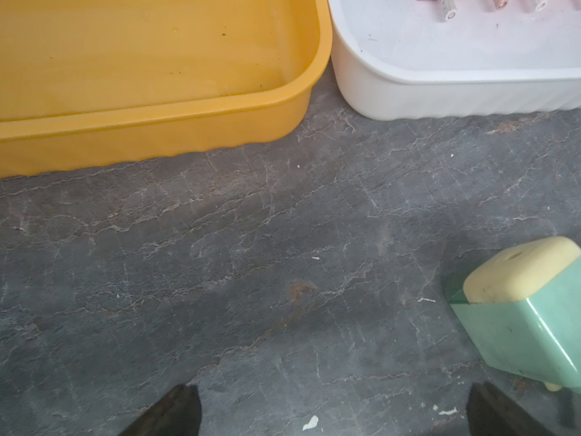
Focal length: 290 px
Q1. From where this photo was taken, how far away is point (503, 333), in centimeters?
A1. 15.7 centimeters

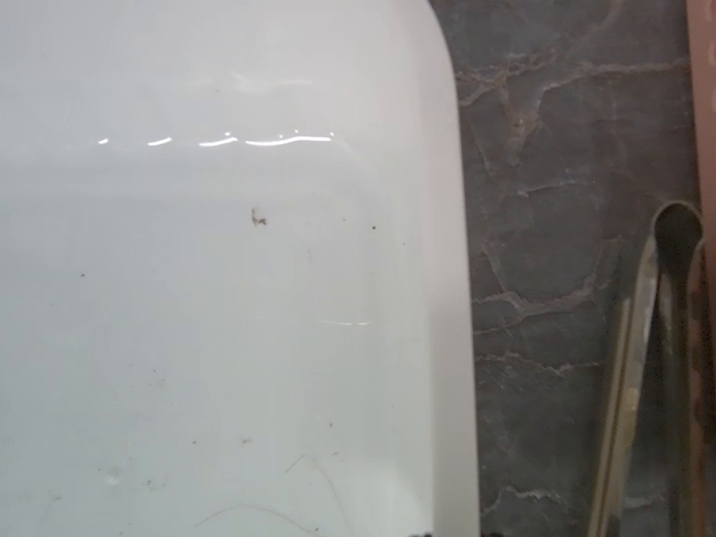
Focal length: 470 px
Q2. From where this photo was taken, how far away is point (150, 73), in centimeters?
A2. 15.5 centimeters

